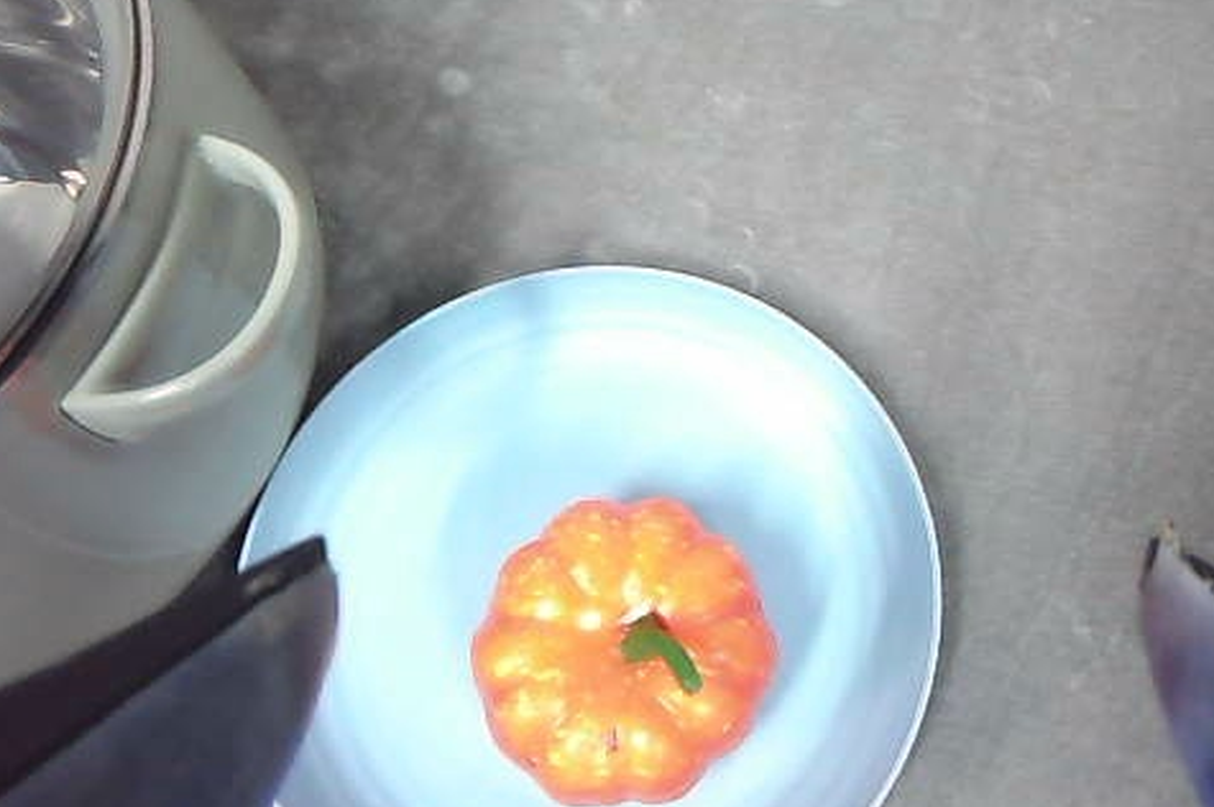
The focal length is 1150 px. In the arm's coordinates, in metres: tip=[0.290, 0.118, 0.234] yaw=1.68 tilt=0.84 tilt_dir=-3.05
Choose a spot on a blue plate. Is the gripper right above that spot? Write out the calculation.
Blue plate: at (550, 389)
Spot straight below the gripper: (721, 767)
Gap right in the picture ≈ -0.057 m
Gap up in the picture ≈ 0.119 m
Picture right, in the arm's axes = (cos(yaw), sin(yaw)) = (cos(1.68), sin(1.68)) = (-0.109, 0.994)
Picture up, in the arm's axes = (-sin(yaw), cos(yaw)) = (-0.994, -0.109)
Move = gap right × picture right + gap up × picture up = -0.057 × (-0.109, 0.994) + 0.119 × (-0.994, -0.109) = (-0.112, -0.070) m
New position = tip + move = (0.290, 0.118) + (-0.112, -0.070) = (0.178, 0.048) m
Distance to move = √((-0.112)² + (-0.070)²) = 0.132 m
Lined up (within 0.02 m)? 0.132 ≥ 0.02, so no
